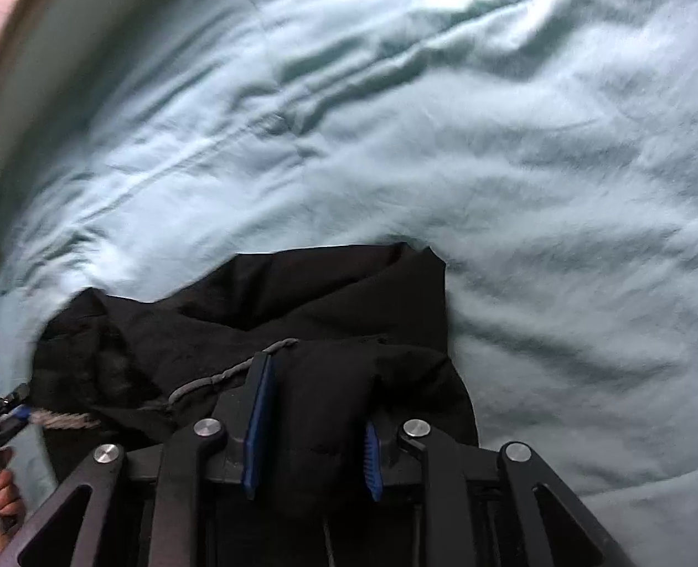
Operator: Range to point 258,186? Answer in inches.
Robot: 9.9 inches
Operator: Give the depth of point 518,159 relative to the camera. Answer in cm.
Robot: 16.4 centimetres
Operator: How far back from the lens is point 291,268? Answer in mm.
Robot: 194 millimetres
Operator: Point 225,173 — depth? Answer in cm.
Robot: 27.0 centimetres
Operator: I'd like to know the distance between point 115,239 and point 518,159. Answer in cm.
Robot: 40.9 centimetres
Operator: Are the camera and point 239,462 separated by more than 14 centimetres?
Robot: no
